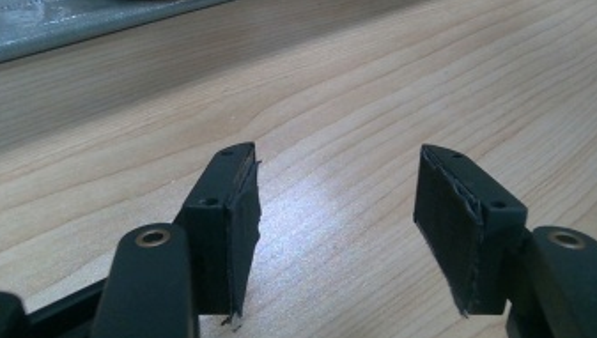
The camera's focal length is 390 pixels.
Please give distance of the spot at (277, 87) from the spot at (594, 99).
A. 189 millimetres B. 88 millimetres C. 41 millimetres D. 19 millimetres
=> A
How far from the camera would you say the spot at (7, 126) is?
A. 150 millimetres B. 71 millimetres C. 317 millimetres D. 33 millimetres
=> A
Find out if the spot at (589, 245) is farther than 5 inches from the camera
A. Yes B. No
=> B
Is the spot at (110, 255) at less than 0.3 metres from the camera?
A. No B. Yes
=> B
